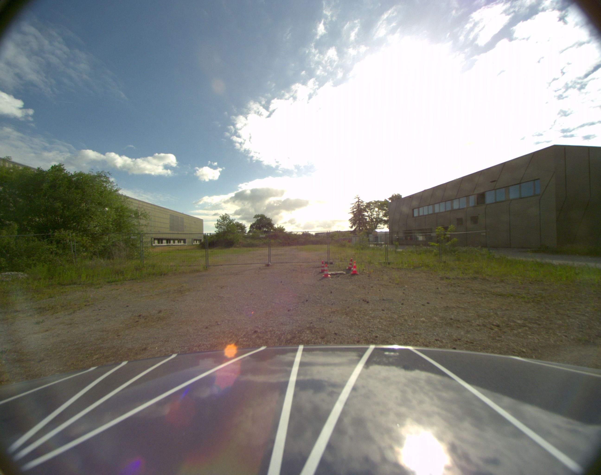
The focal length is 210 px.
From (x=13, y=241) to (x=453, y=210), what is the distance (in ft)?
141

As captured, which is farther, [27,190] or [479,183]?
[479,183]

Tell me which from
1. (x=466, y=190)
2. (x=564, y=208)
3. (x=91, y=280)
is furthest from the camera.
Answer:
(x=466, y=190)

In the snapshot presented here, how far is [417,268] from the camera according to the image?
10752 mm

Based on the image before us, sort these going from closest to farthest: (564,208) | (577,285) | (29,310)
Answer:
(29,310), (577,285), (564,208)

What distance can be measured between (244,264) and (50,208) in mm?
11798

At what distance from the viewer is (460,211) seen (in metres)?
30.6

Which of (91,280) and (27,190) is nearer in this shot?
(91,280)

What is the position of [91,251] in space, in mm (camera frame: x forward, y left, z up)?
(13714, 13650, -735)

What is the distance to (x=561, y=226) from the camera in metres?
20.1

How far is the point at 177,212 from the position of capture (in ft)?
191

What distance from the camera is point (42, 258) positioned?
35.4ft

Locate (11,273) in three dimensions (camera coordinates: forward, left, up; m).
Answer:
(9.17, 12.61, -1.46)

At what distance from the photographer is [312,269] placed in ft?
37.5

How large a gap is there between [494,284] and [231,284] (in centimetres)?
962

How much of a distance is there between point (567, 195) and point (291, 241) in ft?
175

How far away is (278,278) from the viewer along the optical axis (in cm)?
904

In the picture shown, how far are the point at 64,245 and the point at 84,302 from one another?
11986mm

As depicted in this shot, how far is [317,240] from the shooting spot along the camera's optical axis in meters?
72.5

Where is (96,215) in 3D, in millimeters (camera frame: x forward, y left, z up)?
(13001, 12643, 1504)

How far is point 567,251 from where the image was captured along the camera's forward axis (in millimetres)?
16323

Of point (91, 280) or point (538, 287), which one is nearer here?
point (538, 287)

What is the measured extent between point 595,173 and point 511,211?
671 cm
